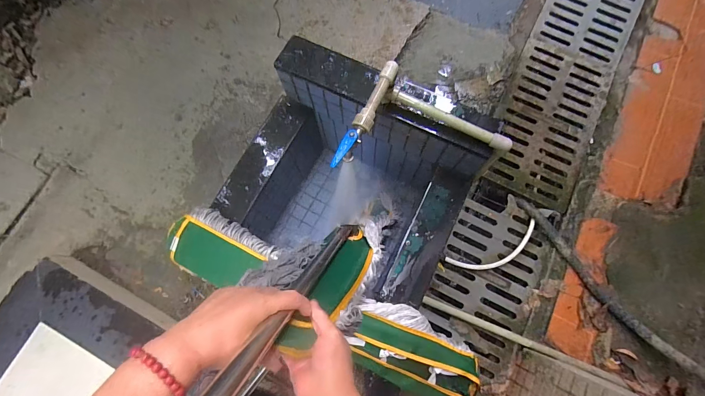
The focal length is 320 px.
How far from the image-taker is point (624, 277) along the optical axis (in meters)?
1.152

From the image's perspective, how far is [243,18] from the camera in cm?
140.3

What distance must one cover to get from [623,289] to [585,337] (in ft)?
0.778

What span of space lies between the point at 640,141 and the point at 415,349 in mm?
1240

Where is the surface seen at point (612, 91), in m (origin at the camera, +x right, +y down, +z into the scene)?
(1.077, -0.440, 1.327)

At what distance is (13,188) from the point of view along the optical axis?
1246 millimetres

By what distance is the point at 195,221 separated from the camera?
86.1 centimetres

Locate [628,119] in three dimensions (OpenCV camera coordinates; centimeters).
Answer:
(111.9, -31.9, 129.8)

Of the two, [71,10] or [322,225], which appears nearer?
[322,225]

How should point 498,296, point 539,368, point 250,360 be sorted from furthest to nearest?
point 498,296 > point 539,368 > point 250,360

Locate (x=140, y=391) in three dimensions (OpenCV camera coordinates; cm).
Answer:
(-17.3, 15.8, 26.1)

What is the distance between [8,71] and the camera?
1438mm

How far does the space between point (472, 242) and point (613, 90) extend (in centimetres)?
89.0

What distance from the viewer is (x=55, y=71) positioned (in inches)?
54.20

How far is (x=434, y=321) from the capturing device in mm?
1128

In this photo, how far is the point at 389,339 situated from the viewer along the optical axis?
0.844 m

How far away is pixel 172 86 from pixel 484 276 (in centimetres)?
144.2

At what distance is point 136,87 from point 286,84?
838 millimetres

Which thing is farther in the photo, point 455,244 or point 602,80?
point 602,80

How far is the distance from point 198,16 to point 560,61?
1586 millimetres

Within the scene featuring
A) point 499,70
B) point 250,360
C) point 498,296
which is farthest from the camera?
point 499,70

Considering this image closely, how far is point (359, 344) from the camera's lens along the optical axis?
78.0cm

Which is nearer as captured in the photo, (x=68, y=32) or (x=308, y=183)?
(x=308, y=183)
